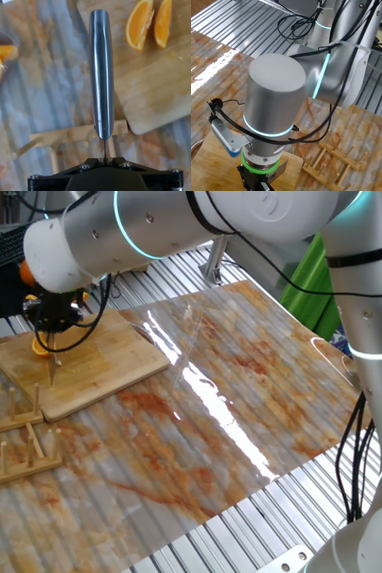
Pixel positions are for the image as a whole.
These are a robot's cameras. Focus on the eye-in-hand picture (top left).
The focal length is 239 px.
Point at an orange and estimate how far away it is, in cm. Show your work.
Position in the image: (149, 22)
Opposite edges: (128, 19), (149, 26)
Apparent span = √((149 - 128)² + (26 - 19)²) = 22 px
Real span ≈ 3.3 cm
Distance from the camera = focal length × real span / apparent span = 239 × 3.3 / 22 = 35.8 cm
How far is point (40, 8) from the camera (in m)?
0.40
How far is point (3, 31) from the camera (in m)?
0.40
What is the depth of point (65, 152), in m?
0.40
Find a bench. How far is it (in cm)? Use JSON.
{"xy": [46, 90], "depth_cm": 39.8}
